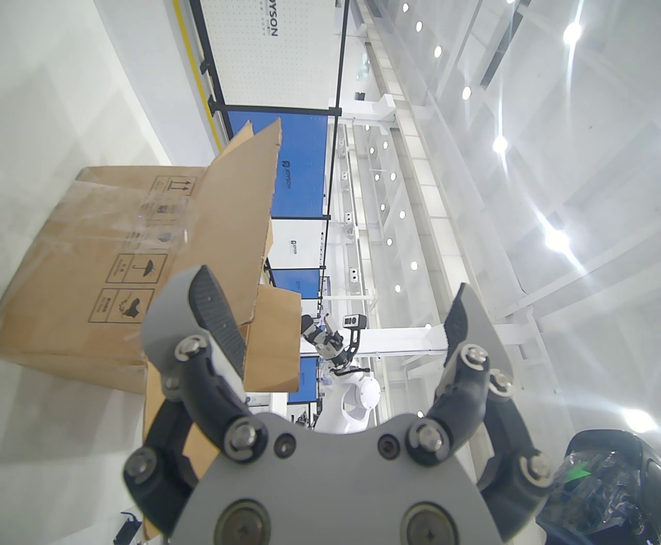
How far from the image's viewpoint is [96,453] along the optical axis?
307 millimetres

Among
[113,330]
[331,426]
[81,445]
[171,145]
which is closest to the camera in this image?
[113,330]

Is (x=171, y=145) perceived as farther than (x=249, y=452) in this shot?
Yes

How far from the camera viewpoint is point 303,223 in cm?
354.2

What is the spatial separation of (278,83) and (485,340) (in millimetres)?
2562

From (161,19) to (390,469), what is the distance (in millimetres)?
2278

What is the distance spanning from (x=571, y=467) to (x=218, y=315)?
0.616 m

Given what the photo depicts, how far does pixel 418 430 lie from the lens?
2.53 inches

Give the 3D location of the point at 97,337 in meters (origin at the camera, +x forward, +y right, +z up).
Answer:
(0.195, -0.200, -0.054)

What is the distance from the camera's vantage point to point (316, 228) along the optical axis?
3650 mm

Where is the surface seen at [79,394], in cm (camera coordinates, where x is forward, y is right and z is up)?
(29.0, -32.8, -15.5)

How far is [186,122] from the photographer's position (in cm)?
171.7

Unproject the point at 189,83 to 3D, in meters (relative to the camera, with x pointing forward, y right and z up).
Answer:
(1.725, -1.089, 1.386)

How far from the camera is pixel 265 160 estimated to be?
23.2 cm

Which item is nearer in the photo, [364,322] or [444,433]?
[444,433]

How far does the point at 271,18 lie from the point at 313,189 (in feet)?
5.229

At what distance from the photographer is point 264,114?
222.0 centimetres

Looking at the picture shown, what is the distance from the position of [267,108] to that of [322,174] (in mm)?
879

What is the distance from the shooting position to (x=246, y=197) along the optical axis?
22.1cm

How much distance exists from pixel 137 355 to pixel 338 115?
101.74 inches

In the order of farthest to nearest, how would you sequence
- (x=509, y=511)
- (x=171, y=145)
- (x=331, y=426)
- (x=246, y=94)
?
(x=246, y=94), (x=171, y=145), (x=331, y=426), (x=509, y=511)

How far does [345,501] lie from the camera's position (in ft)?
0.191

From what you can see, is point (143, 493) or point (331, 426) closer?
point (143, 493)
